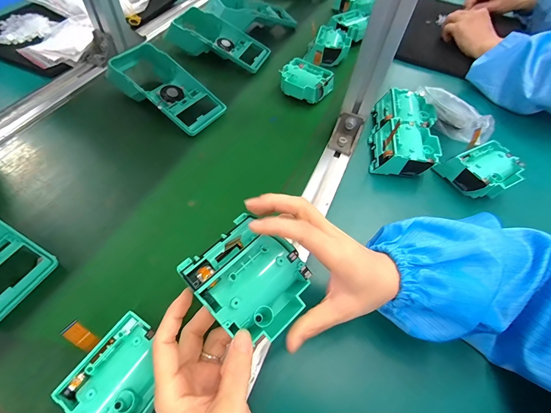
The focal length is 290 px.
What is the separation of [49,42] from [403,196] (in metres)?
0.627

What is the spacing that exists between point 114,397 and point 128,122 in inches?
14.75

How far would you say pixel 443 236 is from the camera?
0.865 feet

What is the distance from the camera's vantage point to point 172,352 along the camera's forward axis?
0.196 metres

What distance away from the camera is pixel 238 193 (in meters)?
0.498

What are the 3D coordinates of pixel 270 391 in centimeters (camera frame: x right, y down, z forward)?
(-0.9, 27.9, 44.3)

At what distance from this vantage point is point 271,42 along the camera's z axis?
63.2 centimetres

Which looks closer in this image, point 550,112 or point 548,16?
point 550,112

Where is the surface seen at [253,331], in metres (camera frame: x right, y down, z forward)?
(-0.016, 0.088, 0.204)

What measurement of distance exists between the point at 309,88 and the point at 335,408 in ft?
1.592

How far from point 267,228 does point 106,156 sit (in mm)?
350

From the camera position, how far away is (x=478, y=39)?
1.797ft

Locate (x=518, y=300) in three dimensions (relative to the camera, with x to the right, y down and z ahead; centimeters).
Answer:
(20.2, 7.8, 25.1)

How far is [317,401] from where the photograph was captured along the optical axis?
17.39 inches

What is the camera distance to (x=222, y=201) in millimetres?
496

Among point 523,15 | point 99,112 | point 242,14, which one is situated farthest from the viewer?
point 523,15

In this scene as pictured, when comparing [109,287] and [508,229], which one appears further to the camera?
[109,287]

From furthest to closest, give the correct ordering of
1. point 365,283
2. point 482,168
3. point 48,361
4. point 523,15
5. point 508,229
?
point 523,15 → point 482,168 → point 508,229 → point 48,361 → point 365,283

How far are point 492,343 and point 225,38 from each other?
600mm

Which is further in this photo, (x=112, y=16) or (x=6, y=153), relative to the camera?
(x=112, y=16)

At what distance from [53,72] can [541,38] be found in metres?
0.760

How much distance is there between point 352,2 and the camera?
675mm

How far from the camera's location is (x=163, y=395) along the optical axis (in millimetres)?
181
